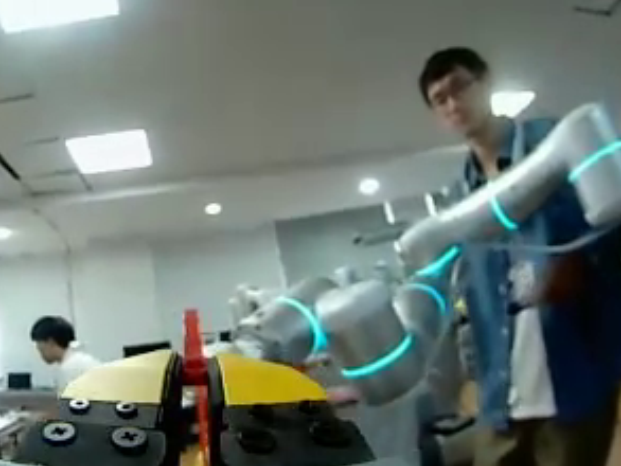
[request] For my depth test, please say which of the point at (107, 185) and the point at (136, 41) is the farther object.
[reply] the point at (107, 185)
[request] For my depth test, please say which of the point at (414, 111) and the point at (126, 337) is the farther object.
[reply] the point at (126, 337)
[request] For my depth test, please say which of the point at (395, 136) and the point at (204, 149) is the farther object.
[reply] the point at (395, 136)
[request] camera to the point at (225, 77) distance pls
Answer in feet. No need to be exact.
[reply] 8 ft
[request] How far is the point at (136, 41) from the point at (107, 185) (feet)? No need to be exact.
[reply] 6 ft
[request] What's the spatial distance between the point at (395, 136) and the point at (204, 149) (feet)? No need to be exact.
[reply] 6 ft
